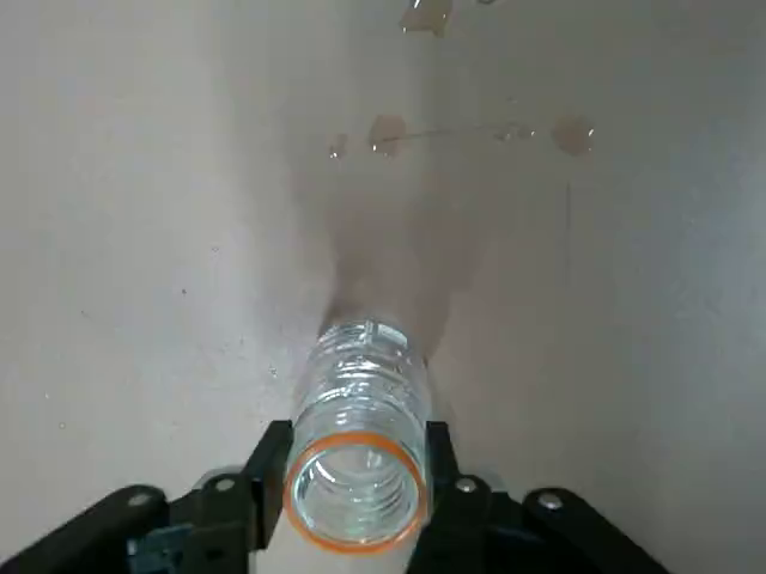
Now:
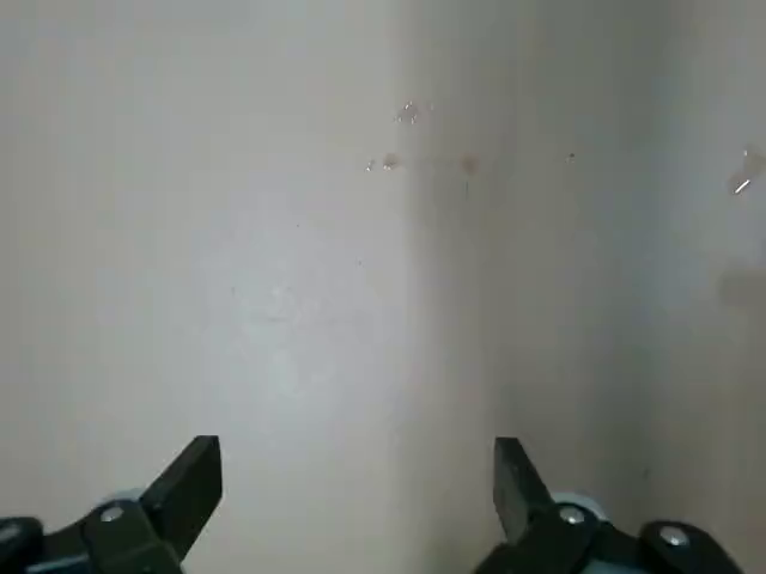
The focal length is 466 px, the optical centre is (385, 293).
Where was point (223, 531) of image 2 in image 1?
out of view
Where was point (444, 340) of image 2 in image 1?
hidden
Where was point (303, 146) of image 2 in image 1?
[180, 111]
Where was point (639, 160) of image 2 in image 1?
out of view
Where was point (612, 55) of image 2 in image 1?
out of view
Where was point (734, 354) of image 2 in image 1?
out of view
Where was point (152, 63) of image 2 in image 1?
out of view
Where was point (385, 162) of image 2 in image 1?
[377, 140]
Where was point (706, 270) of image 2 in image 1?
out of view
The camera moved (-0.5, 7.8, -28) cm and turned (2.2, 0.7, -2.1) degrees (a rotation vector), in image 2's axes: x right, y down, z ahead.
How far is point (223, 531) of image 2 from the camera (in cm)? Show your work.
Match in image 1: out of view, so can't triangulate
Depth ≈ 58.2 cm
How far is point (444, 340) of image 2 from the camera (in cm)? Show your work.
Match in image 1: hidden, so can't triangulate
Depth ≈ 53.1 cm
